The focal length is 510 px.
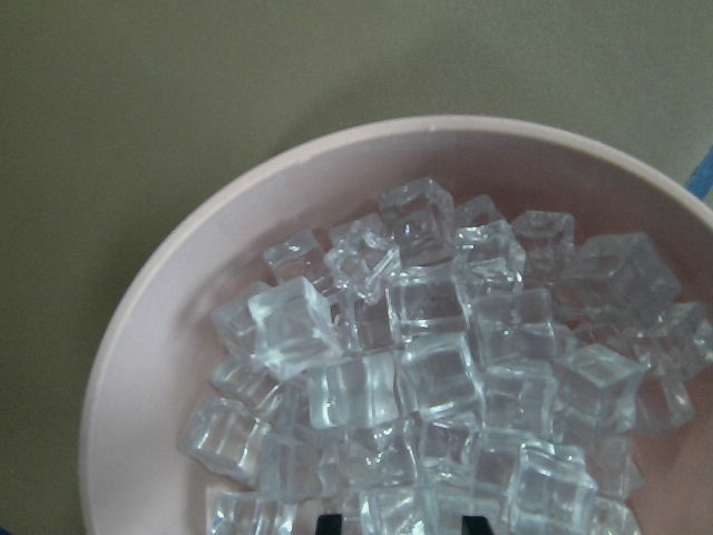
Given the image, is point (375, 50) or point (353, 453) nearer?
point (353, 453)

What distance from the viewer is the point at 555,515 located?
0.493ft

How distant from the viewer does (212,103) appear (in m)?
0.223

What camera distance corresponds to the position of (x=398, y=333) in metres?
0.176

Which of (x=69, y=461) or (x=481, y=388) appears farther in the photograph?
(x=69, y=461)

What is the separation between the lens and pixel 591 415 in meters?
0.166

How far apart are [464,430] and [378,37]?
0.525 feet

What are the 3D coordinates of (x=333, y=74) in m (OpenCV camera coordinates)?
(-0.010, -0.082, 0.219)

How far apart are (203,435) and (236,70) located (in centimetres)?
14.9

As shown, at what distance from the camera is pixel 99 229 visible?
232 millimetres

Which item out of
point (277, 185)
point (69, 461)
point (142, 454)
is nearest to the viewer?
point (277, 185)

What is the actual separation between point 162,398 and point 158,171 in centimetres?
10.5

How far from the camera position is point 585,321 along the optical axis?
0.560 ft

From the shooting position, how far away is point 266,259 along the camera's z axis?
0.610 ft

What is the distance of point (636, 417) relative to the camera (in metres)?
0.170

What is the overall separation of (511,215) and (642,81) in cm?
9.6

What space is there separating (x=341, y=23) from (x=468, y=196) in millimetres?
97

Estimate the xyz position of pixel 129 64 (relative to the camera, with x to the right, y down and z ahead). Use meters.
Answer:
(-0.098, -0.087, 0.221)

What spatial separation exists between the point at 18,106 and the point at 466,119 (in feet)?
0.675

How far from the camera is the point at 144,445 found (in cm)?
16.5

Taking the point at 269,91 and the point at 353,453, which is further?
the point at 269,91

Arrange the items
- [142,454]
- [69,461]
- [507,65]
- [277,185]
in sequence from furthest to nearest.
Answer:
[69,461] > [507,65] > [142,454] > [277,185]

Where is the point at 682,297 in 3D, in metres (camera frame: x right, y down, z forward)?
(0.098, 0.009, 0.155)
